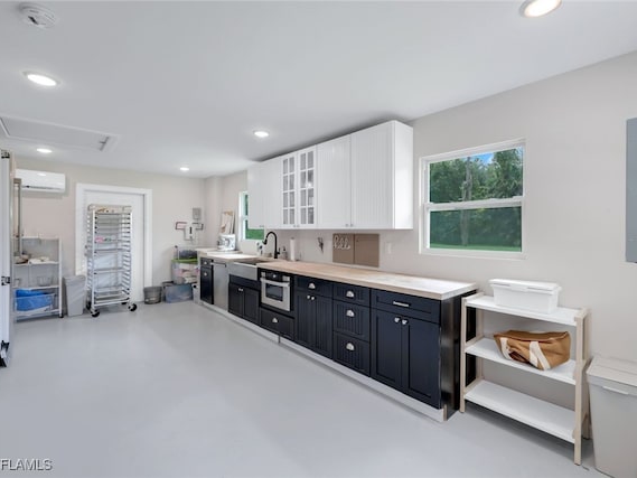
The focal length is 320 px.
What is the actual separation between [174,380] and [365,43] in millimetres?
3072

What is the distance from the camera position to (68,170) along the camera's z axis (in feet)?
17.6

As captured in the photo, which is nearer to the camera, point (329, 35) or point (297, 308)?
point (329, 35)

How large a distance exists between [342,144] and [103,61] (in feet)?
6.71

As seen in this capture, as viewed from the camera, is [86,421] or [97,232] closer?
[86,421]

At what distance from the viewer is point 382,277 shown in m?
2.95

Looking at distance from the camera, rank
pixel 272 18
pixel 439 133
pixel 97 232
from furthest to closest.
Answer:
1. pixel 97 232
2. pixel 439 133
3. pixel 272 18

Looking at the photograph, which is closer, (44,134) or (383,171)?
(383,171)

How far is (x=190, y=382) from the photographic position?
2.89 m

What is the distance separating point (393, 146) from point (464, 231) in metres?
1.00

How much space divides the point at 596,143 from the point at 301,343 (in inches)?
119

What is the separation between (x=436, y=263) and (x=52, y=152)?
210 inches

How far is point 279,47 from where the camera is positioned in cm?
191

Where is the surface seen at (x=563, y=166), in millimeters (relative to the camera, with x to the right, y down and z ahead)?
(1713, -506, 2149)

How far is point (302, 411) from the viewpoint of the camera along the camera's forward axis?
2.41 metres

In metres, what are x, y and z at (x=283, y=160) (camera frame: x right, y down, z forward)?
(-0.44, -1.03, 4.22)

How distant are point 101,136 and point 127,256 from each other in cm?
282

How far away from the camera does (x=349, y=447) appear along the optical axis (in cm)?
202

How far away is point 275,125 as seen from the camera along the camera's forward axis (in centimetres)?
333

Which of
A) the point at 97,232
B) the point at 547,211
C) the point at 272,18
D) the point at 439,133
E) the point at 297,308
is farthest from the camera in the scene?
the point at 97,232

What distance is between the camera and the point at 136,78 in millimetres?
2358

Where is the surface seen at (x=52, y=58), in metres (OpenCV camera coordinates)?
(-1.68, -1.14, 2.10)

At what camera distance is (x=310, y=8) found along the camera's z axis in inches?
61.9
